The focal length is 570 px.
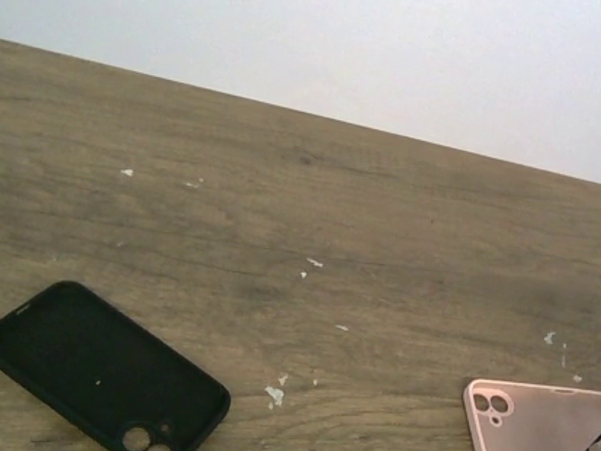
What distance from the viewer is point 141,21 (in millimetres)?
608

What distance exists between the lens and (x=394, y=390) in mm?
428

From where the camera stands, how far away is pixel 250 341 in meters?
0.43

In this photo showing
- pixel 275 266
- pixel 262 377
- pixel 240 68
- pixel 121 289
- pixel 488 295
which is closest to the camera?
pixel 262 377

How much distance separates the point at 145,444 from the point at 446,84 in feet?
1.64

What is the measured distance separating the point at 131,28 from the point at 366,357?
0.41 meters

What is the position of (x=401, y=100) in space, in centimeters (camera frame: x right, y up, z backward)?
(11.8, 14.4, -66.8)

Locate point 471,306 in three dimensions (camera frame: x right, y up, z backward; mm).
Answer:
(159, -76, -515)

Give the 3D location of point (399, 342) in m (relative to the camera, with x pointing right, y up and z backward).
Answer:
(0.083, -0.098, -0.463)

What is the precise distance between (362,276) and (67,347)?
245mm

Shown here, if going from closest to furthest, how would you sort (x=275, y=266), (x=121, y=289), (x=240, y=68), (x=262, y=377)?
1. (x=262, y=377)
2. (x=121, y=289)
3. (x=275, y=266)
4. (x=240, y=68)

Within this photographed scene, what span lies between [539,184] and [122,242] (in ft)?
1.67

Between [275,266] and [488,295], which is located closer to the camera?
[275,266]

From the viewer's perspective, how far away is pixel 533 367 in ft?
1.57

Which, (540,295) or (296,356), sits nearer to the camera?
(296,356)

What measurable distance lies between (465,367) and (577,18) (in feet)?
1.31

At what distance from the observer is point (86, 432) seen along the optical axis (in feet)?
1.14

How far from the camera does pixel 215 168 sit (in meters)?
0.56

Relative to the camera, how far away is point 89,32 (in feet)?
2.03

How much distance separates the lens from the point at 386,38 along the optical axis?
616 millimetres

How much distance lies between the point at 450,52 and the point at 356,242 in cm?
25.0

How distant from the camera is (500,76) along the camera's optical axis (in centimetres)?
64.4
